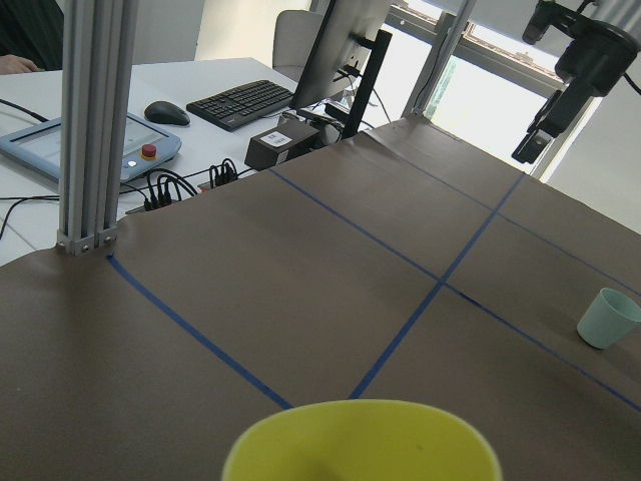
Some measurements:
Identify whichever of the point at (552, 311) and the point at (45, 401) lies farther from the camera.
Looks like the point at (552, 311).
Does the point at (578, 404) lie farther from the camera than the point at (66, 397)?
Yes.
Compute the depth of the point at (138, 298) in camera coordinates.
Roughly 58.1 centimetres from the viewpoint.
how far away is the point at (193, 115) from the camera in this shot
It's about 122.4 centimetres away.
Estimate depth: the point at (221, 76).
Approximately 151.0 centimetres.
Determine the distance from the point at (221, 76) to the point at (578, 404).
They're about 133.1 centimetres apart.
